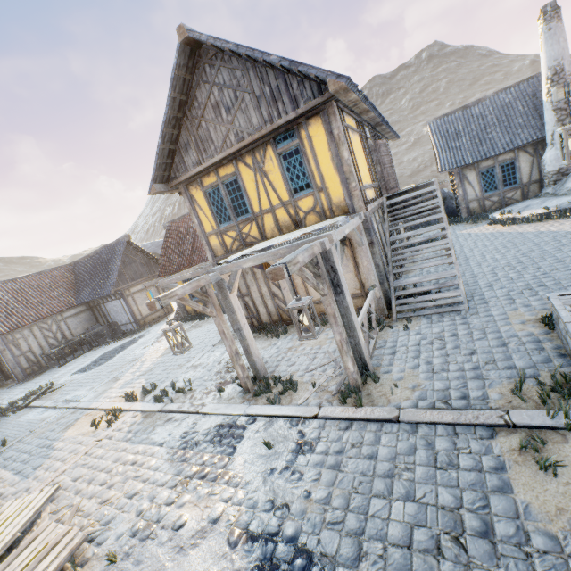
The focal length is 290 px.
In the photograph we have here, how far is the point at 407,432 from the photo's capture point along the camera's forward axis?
4270mm

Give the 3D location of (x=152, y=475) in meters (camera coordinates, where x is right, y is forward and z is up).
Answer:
(-2.48, 5.30, -3.52)

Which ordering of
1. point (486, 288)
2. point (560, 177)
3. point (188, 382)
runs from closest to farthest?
1. point (486, 288)
2. point (188, 382)
3. point (560, 177)

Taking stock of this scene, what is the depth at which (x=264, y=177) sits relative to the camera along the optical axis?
28.6 feet

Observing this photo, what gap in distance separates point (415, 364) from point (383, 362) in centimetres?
66

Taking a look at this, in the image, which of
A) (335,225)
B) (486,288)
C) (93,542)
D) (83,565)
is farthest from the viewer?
(486,288)

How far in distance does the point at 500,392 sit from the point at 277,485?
366 cm

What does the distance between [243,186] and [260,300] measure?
3966mm

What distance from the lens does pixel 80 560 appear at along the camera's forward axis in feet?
13.5

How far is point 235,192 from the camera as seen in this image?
930 centimetres

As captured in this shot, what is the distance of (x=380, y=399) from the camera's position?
16.8 ft

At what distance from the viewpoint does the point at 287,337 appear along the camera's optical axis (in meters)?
9.25

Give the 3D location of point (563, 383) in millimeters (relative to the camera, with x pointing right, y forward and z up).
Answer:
(4034, 4145, -1418)

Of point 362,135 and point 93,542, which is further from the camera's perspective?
point 362,135

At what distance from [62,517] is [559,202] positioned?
60.6 feet

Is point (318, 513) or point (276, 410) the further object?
point (276, 410)

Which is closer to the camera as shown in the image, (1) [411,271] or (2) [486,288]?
(2) [486,288]

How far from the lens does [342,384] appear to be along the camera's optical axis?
5891 mm

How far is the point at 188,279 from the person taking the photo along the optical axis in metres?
15.9

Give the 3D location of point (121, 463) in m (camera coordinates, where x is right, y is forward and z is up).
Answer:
(-3.42, 5.96, -3.71)

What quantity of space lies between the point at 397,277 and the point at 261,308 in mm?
5024

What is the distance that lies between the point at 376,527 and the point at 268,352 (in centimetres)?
571

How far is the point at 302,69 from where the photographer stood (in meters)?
6.45
